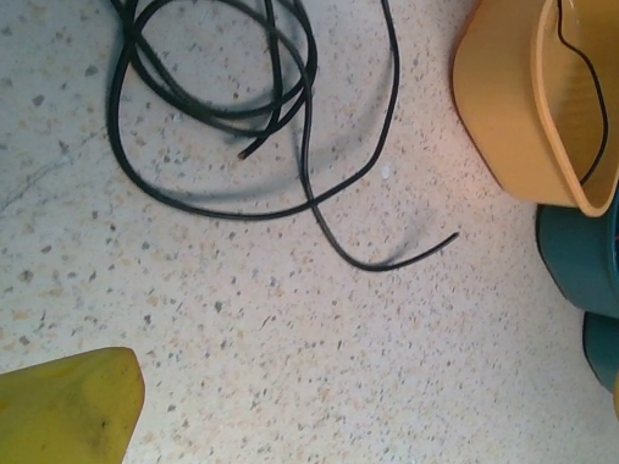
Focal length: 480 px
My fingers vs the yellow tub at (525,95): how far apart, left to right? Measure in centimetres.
That's 8.2 centimetres right.
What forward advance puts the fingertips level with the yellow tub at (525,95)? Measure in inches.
Roughly 7.7 inches.
